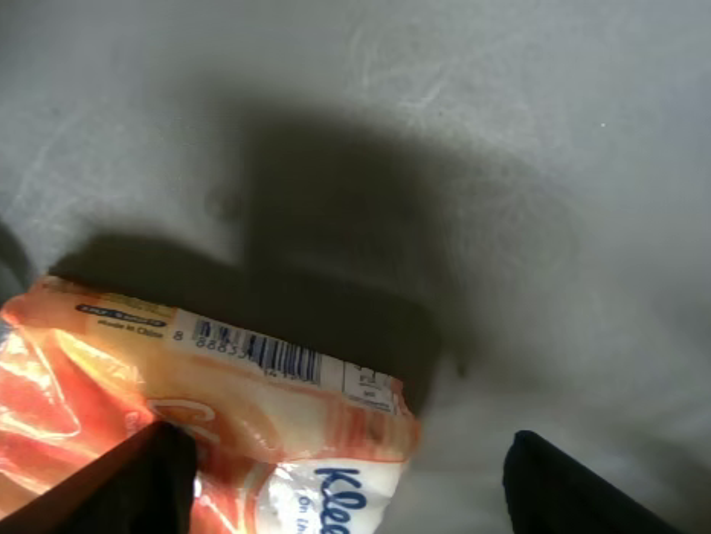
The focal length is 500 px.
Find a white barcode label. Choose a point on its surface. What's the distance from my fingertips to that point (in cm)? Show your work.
Where the fingertips would meet: at (338, 451), depth: about 9.5 cm
White barcode label: at (247, 350), depth: about 9.2 cm
Forward = object depth - fingertip depth = 9.2 - 9.5 = -0.3 cm
Right of the fingertips: about -1.7 cm
Down from the fingertips: about -2.0 cm
Straight-line distance = sqrt(forward^2 + right^2 + down^2) = sqrt((-0.3)^2 + (-1.7)^2 + (-2.0)^2) = 2.6 cm
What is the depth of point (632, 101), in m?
0.09
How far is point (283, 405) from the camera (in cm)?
8.5
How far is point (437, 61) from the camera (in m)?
0.09
